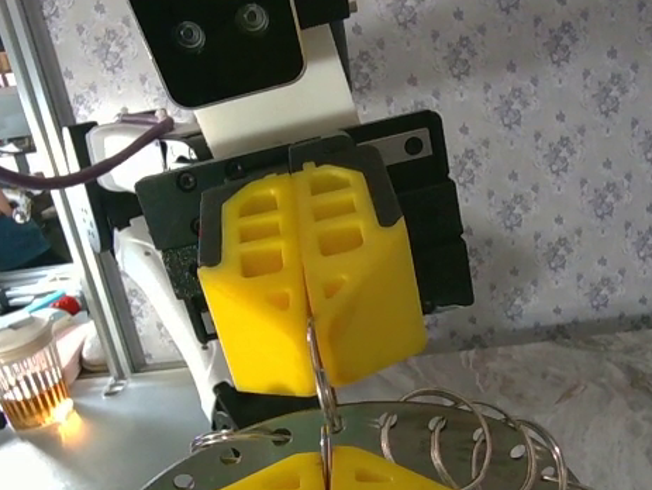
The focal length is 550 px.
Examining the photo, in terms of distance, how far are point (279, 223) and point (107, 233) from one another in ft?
1.336

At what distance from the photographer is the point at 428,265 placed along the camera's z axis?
0.186 metres

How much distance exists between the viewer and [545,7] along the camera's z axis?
633 millimetres

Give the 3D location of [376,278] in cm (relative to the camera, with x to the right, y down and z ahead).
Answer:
(1.1, 0.7, 11.8)

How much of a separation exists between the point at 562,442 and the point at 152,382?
51.2 cm

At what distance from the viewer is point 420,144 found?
0.608 feet

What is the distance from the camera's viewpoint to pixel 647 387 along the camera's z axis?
22.97 inches

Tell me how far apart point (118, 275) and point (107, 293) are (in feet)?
0.097

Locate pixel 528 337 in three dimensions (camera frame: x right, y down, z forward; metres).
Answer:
(0.283, 0.130, 0.765)

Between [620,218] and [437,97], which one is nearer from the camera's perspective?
[437,97]

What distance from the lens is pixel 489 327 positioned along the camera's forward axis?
2.499 feet

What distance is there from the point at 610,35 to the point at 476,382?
16.81 inches

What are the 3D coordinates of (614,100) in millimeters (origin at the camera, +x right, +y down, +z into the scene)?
(343, -171, 662)

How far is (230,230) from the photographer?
0.458 feet

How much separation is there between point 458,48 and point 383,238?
58.6 cm

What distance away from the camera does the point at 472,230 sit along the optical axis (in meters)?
0.717

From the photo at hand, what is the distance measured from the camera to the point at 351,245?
0.132m

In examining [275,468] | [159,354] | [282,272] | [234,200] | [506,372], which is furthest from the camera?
[159,354]

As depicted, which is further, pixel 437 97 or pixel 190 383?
pixel 190 383

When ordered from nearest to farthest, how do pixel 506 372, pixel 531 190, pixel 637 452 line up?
1. pixel 637 452
2. pixel 506 372
3. pixel 531 190

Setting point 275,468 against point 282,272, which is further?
point 282,272

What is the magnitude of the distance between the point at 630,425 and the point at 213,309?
54.6 cm

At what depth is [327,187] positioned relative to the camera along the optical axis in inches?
6.08
